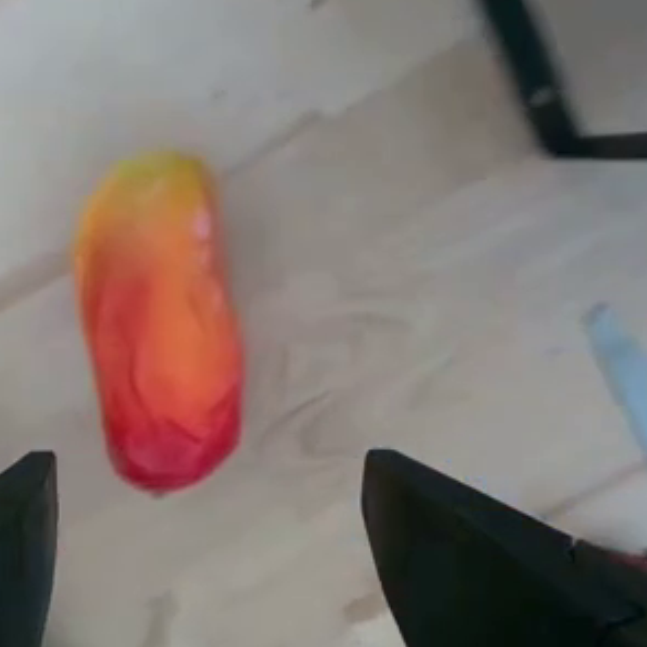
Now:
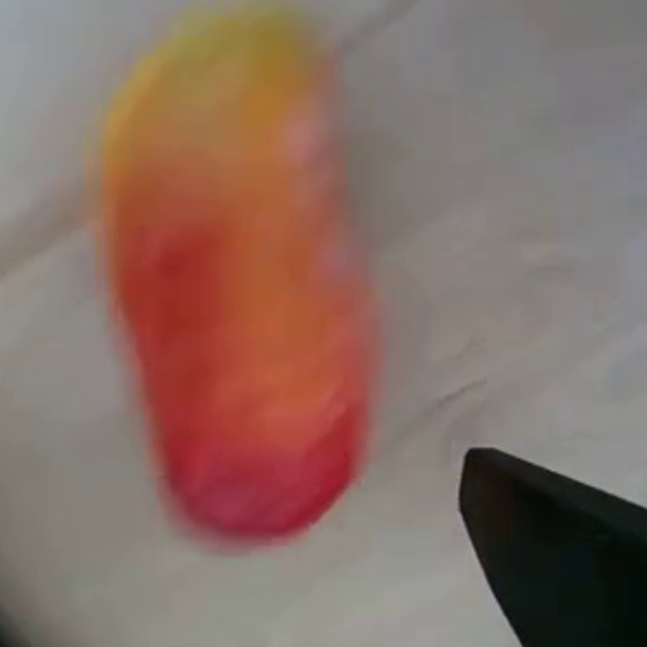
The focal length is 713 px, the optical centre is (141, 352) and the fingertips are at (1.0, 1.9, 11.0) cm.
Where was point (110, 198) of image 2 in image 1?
[81, 261]
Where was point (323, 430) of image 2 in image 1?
[213, 420]
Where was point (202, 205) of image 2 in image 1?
[138, 266]
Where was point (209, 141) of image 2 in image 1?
[143, 228]
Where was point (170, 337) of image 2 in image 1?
[116, 352]
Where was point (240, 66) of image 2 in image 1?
[164, 184]
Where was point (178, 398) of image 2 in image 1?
[120, 394]
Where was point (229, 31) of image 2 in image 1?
[157, 163]
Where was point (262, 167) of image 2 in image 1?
[174, 245]
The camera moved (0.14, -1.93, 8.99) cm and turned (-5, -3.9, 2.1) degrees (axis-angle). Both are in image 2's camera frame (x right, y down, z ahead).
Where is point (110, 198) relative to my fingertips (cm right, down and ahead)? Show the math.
Match in image 1: (81, 261)
Lens distortion: small, but the point shifts too little to triangulate reliably
Estimated depth: about 14.9 cm
Right of the camera = (x - centre x) * depth / focal length = (110 - 141) * 14.9 / 713 = -0.6 cm
Down from the camera = (y - centre y) * depth / focal length = (198 - 352) * 14.9 / 713 = -3.2 cm
Offset = (right, down, depth) - fingertips = (-0.6, -3.2, 14.9) - (1.0, 1.9, 11.0) = (-1.6, -5.1, 3.9) cm
Is that point where the fingertips would close? no
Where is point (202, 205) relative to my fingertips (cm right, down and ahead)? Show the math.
Match in image 1: (138, 266)
Lens distortion: small, but the point shifts too little to triangulate reliably
Estimated depth: about 13.5 cm
Right of the camera = (x - centre x) * depth / focal length = (202 - 141) * 13.5 / 713 = 1.2 cm
Down from the camera = (y - centre y) * depth / focal length = (205 - 352) * 13.5 / 713 = -2.8 cm
Offset = (right, down, depth) - fingertips = (1.2, -2.8, 13.5) - (1.0, 1.9, 11.0) = (0.2, -4.7, 2.5) cm
Is that point where the fingertips would close? no
